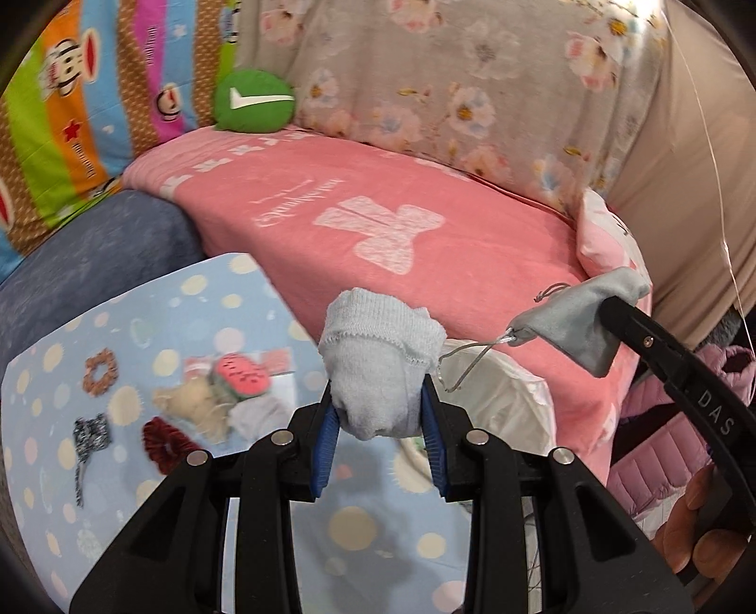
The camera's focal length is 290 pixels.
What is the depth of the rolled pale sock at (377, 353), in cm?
11.2
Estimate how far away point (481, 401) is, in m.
0.495
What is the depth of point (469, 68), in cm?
64.6
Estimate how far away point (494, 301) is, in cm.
49.9
